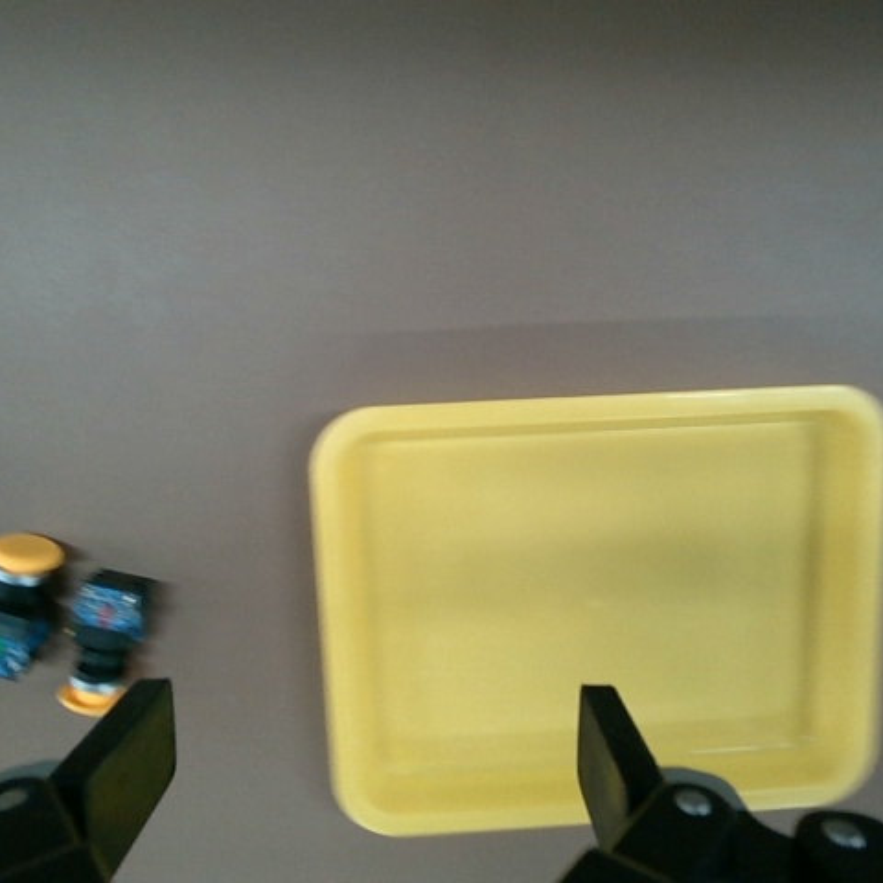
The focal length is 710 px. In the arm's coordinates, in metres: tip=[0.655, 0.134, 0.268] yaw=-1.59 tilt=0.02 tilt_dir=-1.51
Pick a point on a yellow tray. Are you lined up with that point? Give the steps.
Yellow tray: at (677, 547)
Spot straight below the gripper: (399, 492)
Offset right in the image ≈ 0.173 m
Offset up in the image ≈ -0.039 m
Image right, in the arm's axes = (cos(yaw), sin(yaw)) = (cos(-1.59), sin(-1.59)) = (-0.019, -1.000)
Image up, in the arm's axes = (-sin(yaw), cos(yaw)) = (1.000, -0.019)
Move = offset right × image right + offset up × image up = 0.173 × (-0.019, -1.000) + (-0.039) × (1.000, -0.019) = (-0.042, -0.172) m
New position = tip + move = (0.655, 0.134) + (-0.042, -0.172) = (0.613, -0.038) m
Length of the move = √((-0.042)² + (-0.172)²) = 0.177 m
Lined up (within 0.02 m)? 0.177 ≥ 0.02, so no
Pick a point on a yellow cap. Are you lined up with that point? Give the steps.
Yellow cap: at (15, 552)
Spot straight below the gripper: (399, 492)
Offset right in the image ≈ -0.220 m
Offset up in the image ≈ -0.027 m
Image right, in the arm's axes = (cos(yaw), sin(yaw)) = (cos(-1.59), sin(-1.59)) = (-0.019, -1.000)
Image up, in the arm's axes = (-sin(yaw), cos(yaw)) = (1.000, -0.019)
Move = offset right × image right + offset up × image up = -0.220 × (-0.019, -1.000) + (-0.027) × (1.000, -0.019) = (-0.023, 0.221) m
New position = tip + move = (0.655, 0.134) + (-0.023, 0.221) = (0.632, 0.355) m
Length of the move = √((-0.023)² + 0.221²) = 0.222 m
Lined up (within 0.02 m)? 0.222 ≥ 0.02, so no
